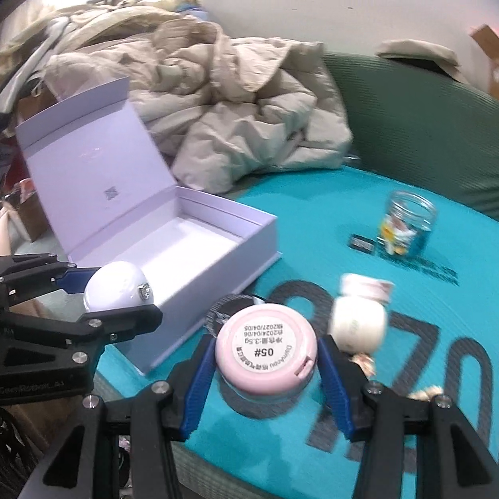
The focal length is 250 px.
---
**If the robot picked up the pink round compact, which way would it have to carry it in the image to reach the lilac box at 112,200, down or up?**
Up

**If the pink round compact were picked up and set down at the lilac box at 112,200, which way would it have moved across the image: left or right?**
Left

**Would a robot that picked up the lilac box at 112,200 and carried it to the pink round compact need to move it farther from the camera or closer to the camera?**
Closer

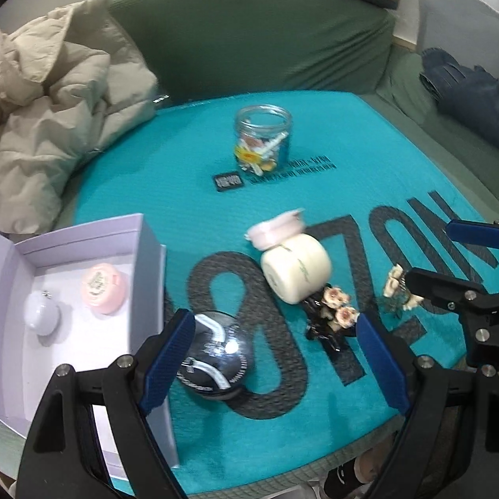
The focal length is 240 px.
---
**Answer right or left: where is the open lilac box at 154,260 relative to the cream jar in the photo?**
Left

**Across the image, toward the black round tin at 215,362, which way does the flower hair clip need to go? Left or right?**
Left

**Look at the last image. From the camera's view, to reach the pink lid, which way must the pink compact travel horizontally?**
Right

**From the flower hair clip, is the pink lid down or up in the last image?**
Up

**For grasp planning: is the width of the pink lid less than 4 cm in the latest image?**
Yes

